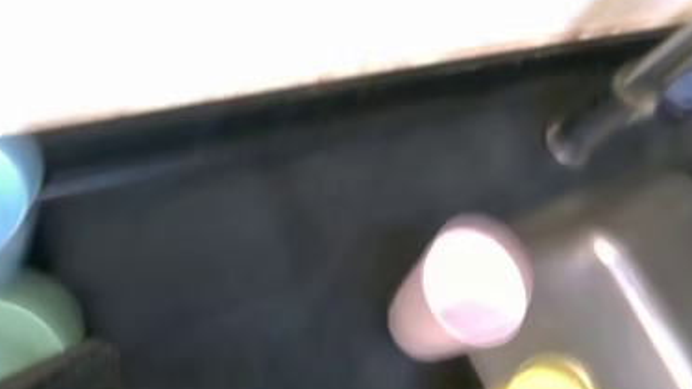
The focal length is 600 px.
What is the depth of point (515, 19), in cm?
57.2
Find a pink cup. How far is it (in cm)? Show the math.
Pixel: (463, 297)
Edges: (419, 263), (515, 332)
Apparent size = sqrt((515 - 419)**2 + (332 - 263)**2) = 118 px
True size ~ 7.6 cm
Depth = focal length * true size / apparent size = 600 * 7.6 / 118 = 38.6 cm
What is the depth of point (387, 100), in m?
0.559
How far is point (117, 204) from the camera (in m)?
0.405
